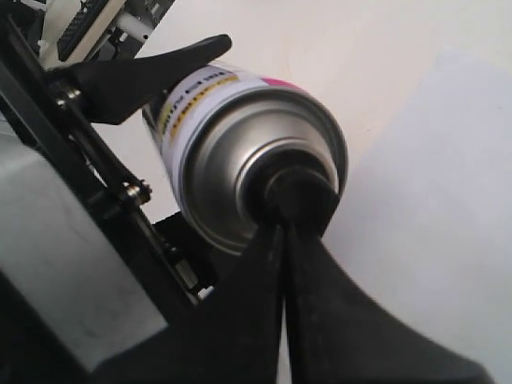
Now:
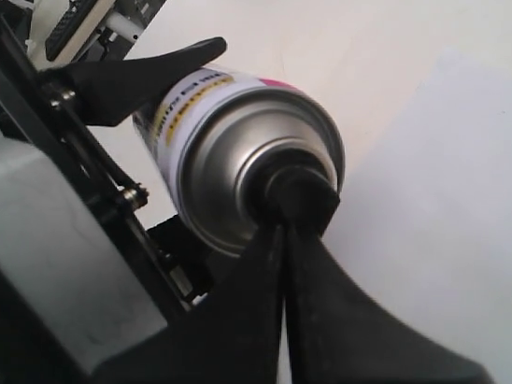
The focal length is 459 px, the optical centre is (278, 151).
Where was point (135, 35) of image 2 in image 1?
[145, 34]
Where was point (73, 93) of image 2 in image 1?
[78, 92]
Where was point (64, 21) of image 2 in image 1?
[75, 22]
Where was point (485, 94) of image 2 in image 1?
[485, 91]
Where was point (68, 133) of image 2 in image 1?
[74, 130]
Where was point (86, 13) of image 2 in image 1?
[97, 14]
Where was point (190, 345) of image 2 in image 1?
on the gripper
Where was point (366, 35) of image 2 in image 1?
[369, 33]
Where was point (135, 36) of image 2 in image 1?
[145, 36]
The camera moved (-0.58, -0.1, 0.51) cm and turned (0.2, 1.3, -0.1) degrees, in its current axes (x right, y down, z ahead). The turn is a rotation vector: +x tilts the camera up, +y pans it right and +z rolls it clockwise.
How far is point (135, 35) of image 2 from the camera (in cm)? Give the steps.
Match in image 1: (145, 34)
Lens distortion: small
With the camera's turn undone = (145, 34) rotated by (-0.2, -1.3, 0.1) degrees = (134, 35)
Shift in x = 134 - 135 = -1 px, too small to triangulate
Estimated depth ~ 149.0 cm
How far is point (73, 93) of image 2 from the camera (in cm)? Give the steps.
Match in image 1: (78, 92)
Lens distortion: small
With the camera's turn undone = (78, 92) rotated by (-0.2, -1.3, 0.1) degrees = (66, 93)
Shift in x = 66 - 73 = -7 px, too small to triangulate
Estimated depth ~ 19.1 cm
